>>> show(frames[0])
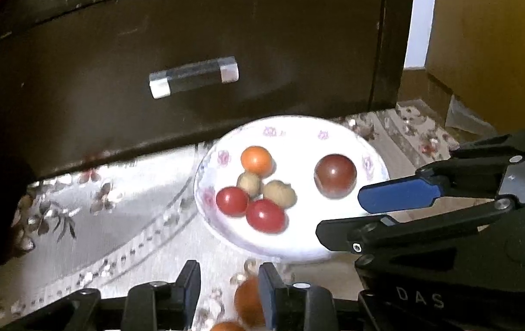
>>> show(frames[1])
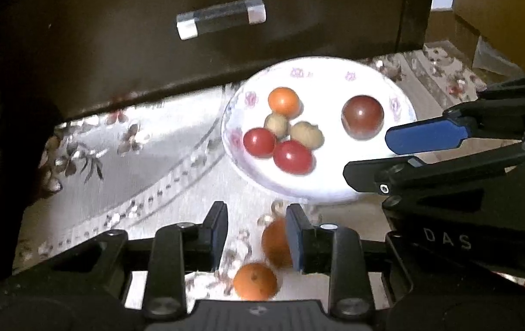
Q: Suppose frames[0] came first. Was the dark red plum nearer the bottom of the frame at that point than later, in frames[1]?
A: yes
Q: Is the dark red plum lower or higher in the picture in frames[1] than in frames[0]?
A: higher
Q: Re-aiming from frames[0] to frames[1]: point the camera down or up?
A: down
